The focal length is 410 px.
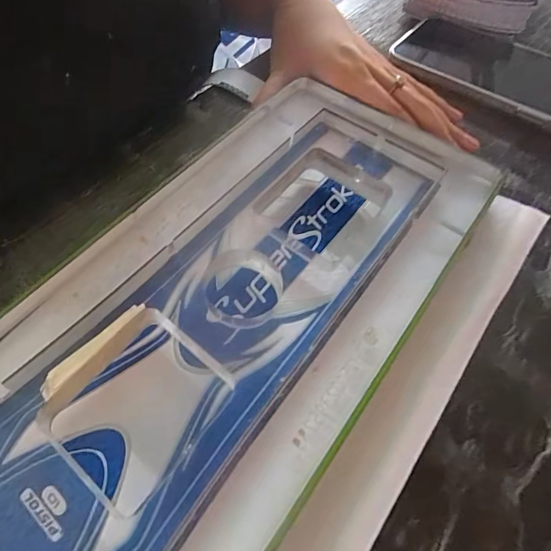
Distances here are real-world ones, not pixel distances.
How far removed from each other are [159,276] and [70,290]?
0.137 ft

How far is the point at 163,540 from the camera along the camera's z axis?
5.79 inches

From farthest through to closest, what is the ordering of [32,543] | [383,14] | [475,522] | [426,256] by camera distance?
[383,14] → [426,256] → [475,522] → [32,543]

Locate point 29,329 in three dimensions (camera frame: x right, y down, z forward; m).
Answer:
(-0.111, 0.024, 0.170)

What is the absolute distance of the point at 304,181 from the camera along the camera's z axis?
9.68 inches

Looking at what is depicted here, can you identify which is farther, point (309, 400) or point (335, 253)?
point (335, 253)

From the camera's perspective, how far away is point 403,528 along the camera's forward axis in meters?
0.170

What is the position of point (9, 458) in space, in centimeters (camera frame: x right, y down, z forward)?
(-10.4, 7.1, 15.0)

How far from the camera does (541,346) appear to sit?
0.216 m

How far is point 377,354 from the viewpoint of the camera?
0.182 m

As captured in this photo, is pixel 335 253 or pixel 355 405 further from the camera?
pixel 335 253

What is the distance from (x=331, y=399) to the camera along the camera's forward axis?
0.565 ft

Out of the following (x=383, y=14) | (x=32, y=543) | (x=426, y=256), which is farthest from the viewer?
(x=383, y=14)

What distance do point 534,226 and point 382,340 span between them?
0.122 meters

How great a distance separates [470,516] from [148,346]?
144 mm

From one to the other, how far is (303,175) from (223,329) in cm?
11.2

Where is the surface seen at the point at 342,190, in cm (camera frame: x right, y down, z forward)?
(3.7, -5.2, 24.7)

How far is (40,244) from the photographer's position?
205mm

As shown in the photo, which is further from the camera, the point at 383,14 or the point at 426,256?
the point at 383,14

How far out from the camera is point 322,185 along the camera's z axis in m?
0.248

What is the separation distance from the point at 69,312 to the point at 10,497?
2.85 inches

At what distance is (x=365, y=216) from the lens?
23.7 cm

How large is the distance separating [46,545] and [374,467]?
0.122 metres
